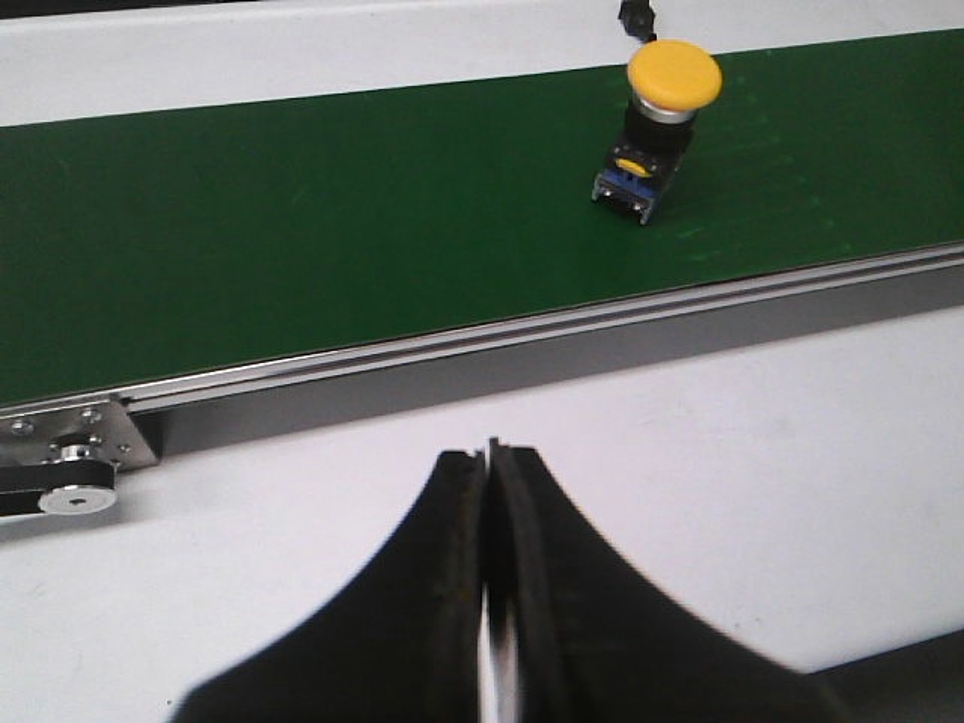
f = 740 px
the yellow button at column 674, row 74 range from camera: 30.1 cm.
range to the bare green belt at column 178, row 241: 32.8 cm.
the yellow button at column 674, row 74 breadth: 3.7 cm.
